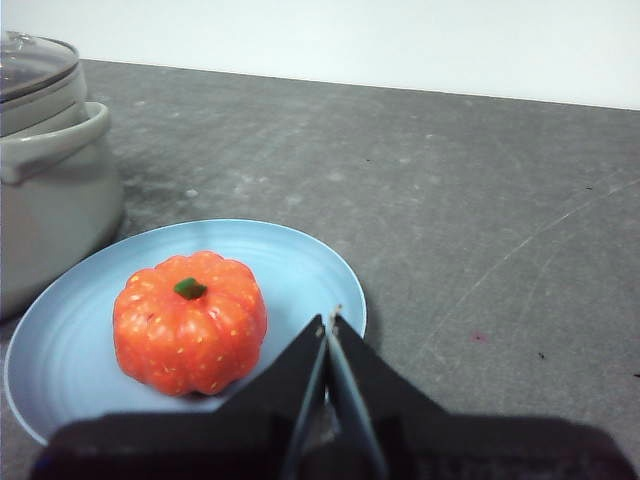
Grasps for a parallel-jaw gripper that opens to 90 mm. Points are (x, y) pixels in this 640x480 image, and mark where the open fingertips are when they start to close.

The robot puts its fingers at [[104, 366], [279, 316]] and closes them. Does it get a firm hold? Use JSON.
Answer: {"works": true}

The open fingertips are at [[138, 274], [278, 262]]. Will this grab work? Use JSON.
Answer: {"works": false, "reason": "misses"}

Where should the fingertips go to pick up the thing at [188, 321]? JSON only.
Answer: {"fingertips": [[104, 348], [273, 303]]}

